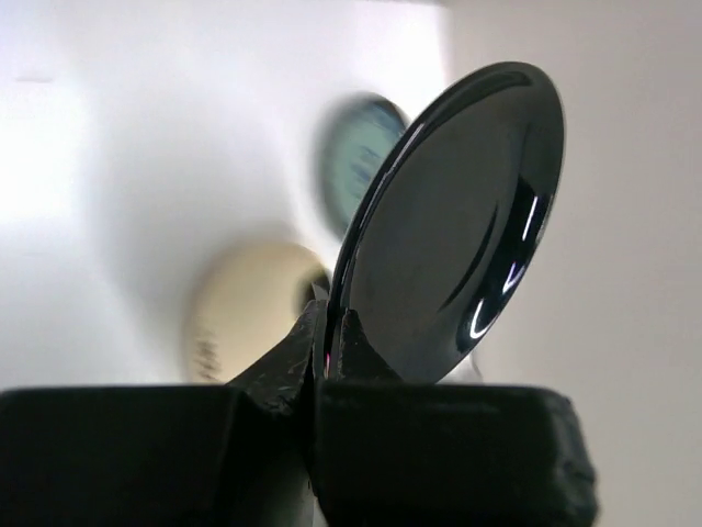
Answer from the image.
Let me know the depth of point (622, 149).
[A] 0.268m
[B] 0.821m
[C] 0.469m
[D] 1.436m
C
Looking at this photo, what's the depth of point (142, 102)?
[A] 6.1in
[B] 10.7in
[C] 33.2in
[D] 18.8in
B
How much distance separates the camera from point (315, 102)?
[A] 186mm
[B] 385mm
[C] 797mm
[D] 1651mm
B
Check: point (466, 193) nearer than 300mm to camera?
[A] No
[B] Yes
B
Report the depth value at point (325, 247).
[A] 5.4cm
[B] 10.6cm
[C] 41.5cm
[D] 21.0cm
C
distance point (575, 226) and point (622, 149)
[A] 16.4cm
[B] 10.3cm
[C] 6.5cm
B
